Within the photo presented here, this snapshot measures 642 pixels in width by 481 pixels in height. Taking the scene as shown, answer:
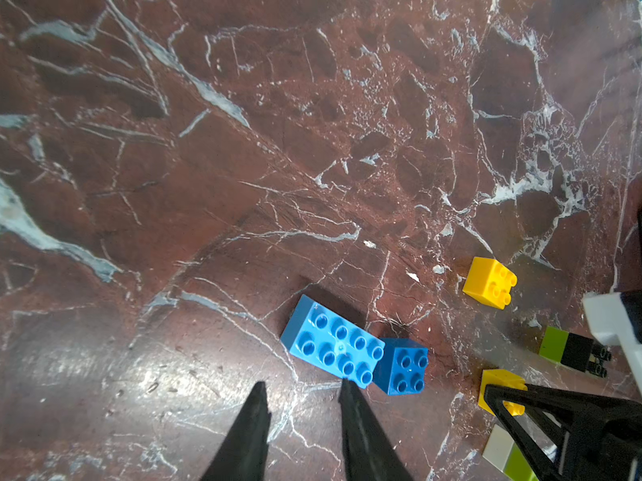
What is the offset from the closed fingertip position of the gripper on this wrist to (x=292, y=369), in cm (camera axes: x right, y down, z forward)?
(-1.3, 3.0, 8.3)

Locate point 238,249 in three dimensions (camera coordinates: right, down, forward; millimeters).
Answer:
(-50, 5, 158)

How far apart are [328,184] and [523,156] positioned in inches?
8.59

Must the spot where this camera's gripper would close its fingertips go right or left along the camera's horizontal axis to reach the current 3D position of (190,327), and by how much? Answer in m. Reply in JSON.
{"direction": "left", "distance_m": 0.068}

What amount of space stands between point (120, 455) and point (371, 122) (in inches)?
9.53

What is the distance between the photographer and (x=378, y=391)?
0.213 metres

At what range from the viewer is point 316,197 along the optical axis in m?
0.179

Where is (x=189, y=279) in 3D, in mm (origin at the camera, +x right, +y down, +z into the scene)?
(-74, 21, 146)

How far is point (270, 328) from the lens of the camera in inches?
6.68

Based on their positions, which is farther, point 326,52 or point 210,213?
point 326,52

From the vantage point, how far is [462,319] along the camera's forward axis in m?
0.251

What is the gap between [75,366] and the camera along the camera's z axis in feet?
0.409

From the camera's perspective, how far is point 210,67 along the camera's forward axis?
5.69 inches

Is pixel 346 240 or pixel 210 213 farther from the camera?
pixel 346 240

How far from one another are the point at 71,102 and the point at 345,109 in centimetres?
15.1

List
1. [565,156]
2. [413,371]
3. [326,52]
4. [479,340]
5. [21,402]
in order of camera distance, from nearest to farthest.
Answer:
[21,402]
[326,52]
[413,371]
[479,340]
[565,156]

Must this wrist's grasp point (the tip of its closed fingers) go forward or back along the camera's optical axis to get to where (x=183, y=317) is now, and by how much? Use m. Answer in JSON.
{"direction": "forward", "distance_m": 0.051}

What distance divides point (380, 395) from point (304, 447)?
0.221 ft

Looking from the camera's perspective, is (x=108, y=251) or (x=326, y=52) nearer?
(x=108, y=251)

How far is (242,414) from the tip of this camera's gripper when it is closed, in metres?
0.026

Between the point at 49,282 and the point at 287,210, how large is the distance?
12.5 cm

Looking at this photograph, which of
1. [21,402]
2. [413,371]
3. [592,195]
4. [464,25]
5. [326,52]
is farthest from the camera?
[592,195]

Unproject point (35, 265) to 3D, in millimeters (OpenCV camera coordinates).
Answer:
(-133, 11, 116)

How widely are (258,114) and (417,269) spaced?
6.34 inches

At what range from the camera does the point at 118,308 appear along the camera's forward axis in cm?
13.2

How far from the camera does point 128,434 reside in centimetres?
13.7

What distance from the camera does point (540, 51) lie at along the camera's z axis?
278mm
